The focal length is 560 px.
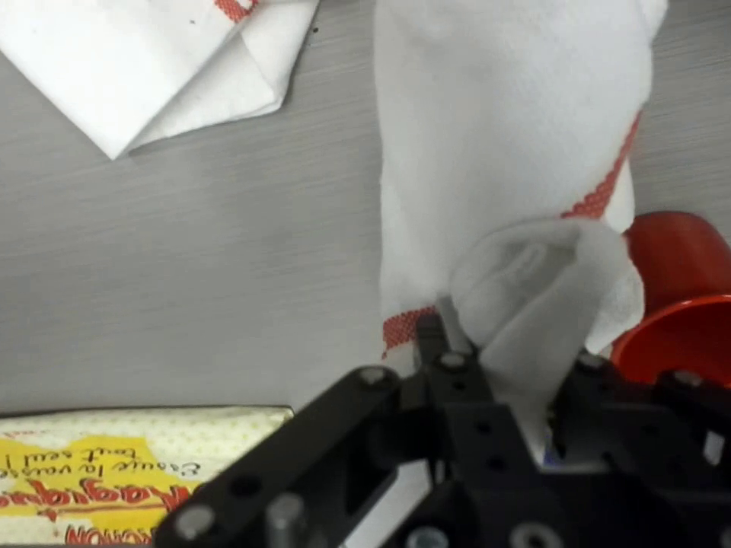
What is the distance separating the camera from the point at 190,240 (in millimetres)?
373

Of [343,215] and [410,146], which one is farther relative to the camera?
[343,215]

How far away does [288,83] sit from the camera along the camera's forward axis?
29.5 cm

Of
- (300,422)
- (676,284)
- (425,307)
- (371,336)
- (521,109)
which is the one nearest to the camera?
(300,422)

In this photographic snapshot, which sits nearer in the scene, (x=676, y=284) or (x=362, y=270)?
(x=676, y=284)

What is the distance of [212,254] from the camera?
1.248 ft

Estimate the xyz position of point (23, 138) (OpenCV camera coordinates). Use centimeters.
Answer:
(-19.8, -7.8, 33.1)

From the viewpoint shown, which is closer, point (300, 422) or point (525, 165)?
point (300, 422)

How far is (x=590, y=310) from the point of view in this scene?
0.126 m

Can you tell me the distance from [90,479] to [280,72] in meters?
0.468

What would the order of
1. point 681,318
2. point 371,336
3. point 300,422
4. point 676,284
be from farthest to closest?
1. point 371,336
2. point 681,318
3. point 676,284
4. point 300,422

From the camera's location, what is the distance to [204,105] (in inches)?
11.84

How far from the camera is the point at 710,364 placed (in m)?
0.324

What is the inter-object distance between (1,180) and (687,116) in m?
0.399

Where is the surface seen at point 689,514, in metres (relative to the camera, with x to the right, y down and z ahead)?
(0.044, 0.033, 0.075)

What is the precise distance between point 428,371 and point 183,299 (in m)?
0.323

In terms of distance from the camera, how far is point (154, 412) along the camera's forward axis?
0.507m

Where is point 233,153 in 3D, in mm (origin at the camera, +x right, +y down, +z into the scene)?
(-76, -70, 326)

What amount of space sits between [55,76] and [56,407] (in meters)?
0.354

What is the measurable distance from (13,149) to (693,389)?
36.6 cm

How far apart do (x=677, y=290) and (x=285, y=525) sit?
253mm

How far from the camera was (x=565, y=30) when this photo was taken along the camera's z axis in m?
0.126

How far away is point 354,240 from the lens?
0.363m
